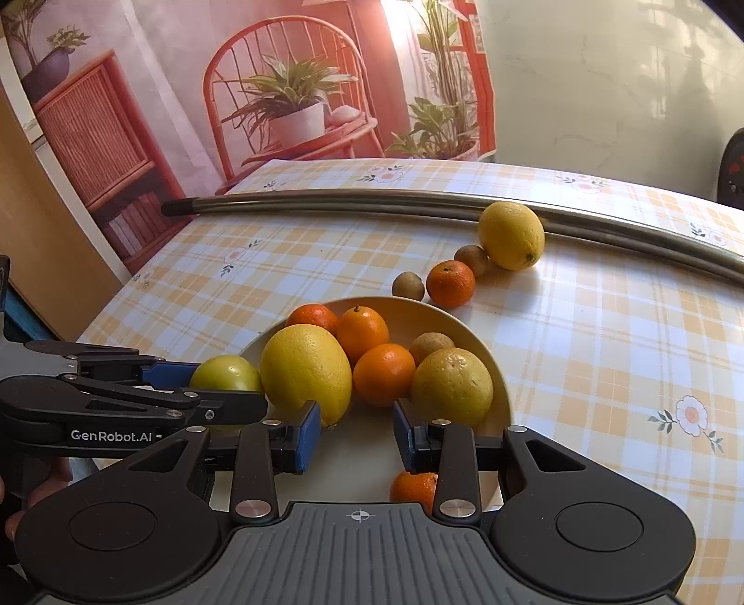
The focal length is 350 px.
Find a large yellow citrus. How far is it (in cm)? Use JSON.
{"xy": [305, 368], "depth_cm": 18.8}
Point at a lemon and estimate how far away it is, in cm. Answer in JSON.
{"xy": [512, 234], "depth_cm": 24.3}
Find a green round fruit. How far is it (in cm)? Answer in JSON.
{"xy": [226, 373], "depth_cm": 19.6}
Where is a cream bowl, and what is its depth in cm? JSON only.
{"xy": [419, 311], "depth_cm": 23.6}
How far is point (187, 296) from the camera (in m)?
0.38
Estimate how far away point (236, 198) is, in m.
0.48
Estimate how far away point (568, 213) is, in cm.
26.7
